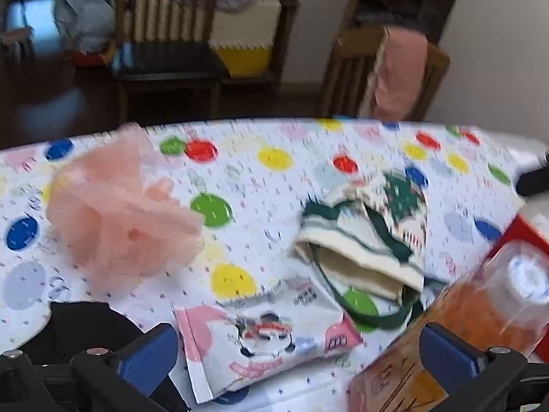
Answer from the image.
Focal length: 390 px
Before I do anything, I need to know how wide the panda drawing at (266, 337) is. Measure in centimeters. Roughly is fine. 4 centimeters
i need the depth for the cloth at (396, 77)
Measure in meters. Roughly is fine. 1.06 meters
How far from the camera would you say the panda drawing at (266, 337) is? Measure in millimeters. 271 millimeters
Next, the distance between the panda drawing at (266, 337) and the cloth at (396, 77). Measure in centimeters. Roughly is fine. 100 centimeters
